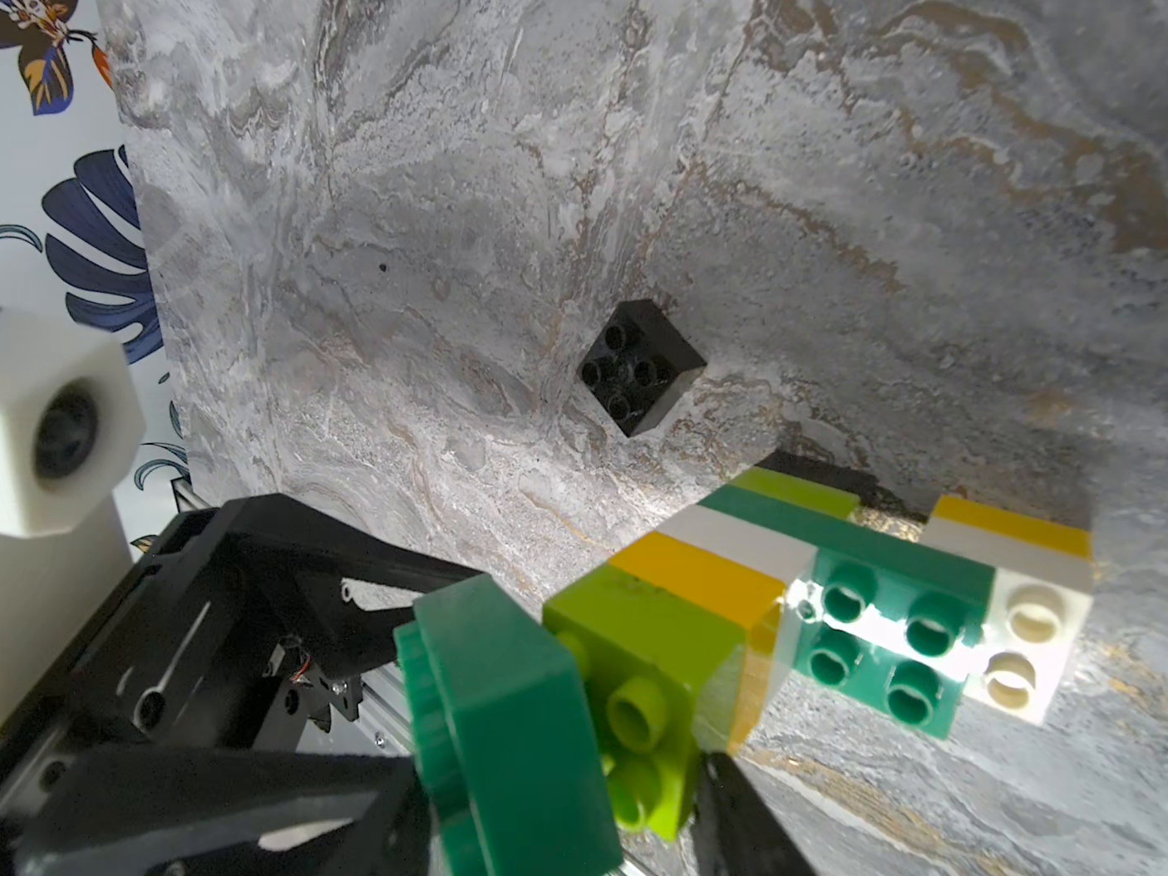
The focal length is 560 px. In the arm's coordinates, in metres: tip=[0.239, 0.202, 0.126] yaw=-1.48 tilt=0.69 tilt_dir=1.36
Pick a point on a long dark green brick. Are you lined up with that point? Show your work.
Long dark green brick: at (515, 750)
Where the gripper would land if lowered vertically: (575, 786)
Error right in the image: about 0.000 m
Error up in the image: about 0.016 m
Image right, in the arm's axes = (cos(yaw), sin(yaw)) = (cos(-1.48), sin(-1.48)) = (0.091, -0.996)
Image up, in the arm's axes = (-sin(yaw), cos(yaw)) = (0.996, 0.091)
Move = error right * image right + error up * image up = 0.000 * (0.091, -0.996) + 0.016 * (0.996, 0.091) = (0.016, 0.001) m
New position = tip + move = (0.239, 0.202) + (0.016, 0.001) = (0.255, 0.203) m
Distance to move = sqrt(0.016^2 + 0.001^2) = 0.016 m
Lined up (within 0.02 m)? 0.016 < 0.02, so yes
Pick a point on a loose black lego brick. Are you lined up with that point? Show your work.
Loose black lego brick: at (639, 377)
Where the gripper would land if lowered vertically: (575, 786)
Error right in the image: about -0.052 m (measured in the arm's xy plane; from this camera angle, the point appears right of the landing spot)
Error up in the image: about 0.051 m
Image right, in the arm's axes = (cos(yaw), sin(yaw)) = (cos(-1.48), sin(-1.48)) = (0.091, -0.996)
Image up, in the arm's axes = (-sin(yaw), cos(yaw)) = (0.996, 0.091)
Move = error right * image right + error up * image up = -0.052 * (0.091, -0.996) + 0.051 * (0.996, 0.091) = (0.046, 0.056) m
New position = tip + move = (0.239, 0.202) + (0.046, 0.056) = (0.285, 0.258) m
Distance to move = sqrt(0.046^2 + 0.056^2) = 0.072 m
Lined up (within 0.02 m)? 0.072 >= 0.02, so no
